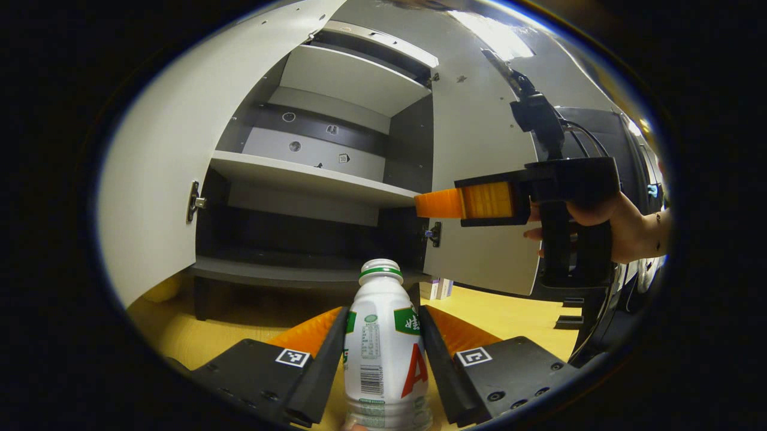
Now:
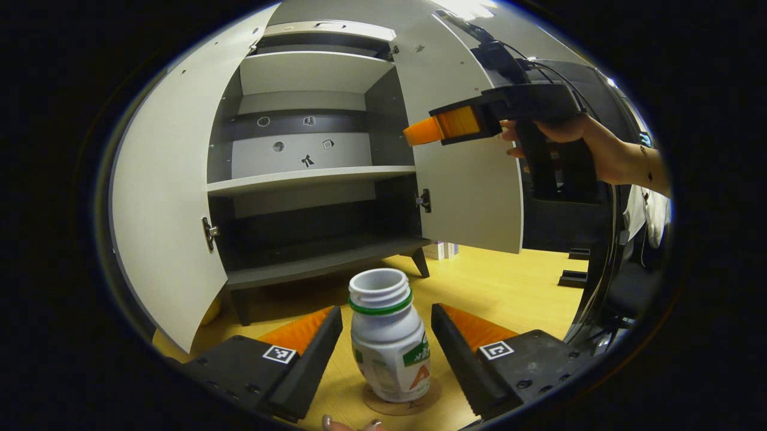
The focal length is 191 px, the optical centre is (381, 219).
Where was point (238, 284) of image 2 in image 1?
[206, 272]
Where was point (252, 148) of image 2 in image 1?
[269, 139]
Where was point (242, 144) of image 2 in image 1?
[261, 133]
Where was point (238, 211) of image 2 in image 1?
[232, 198]
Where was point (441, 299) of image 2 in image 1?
hidden
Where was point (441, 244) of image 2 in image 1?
[435, 285]
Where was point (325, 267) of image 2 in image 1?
[311, 281]
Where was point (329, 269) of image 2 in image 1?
[314, 284]
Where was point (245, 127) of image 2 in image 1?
[269, 117]
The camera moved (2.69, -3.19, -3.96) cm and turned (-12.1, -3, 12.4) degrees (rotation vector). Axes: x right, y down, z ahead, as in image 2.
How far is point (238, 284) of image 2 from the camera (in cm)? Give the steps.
In image 1: (206, 272)
Lens distortion: too large to triangulate
Depth ~ 24.9 cm
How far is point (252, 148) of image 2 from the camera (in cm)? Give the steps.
In image 1: (269, 139)
Lens distortion: too large to triangulate
Depth ~ 45.3 cm
